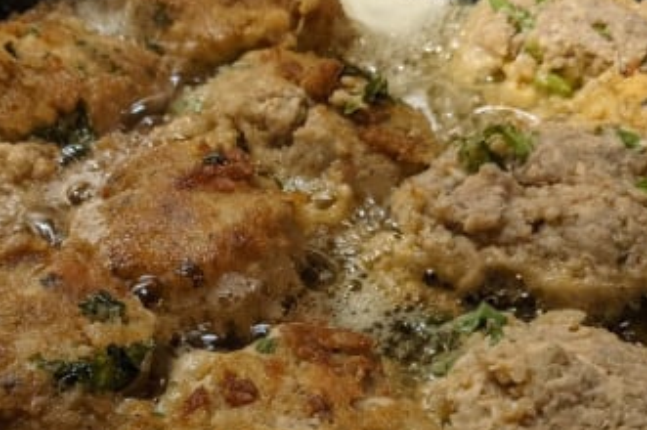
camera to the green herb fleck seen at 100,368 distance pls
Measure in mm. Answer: 379 millimetres.
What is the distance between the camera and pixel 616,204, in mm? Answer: 425 millimetres or so.
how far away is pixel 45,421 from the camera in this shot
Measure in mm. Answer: It's about 373 millimetres away.
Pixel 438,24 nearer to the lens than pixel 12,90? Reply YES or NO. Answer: NO
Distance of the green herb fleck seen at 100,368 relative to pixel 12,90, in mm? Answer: Around 109 millimetres.
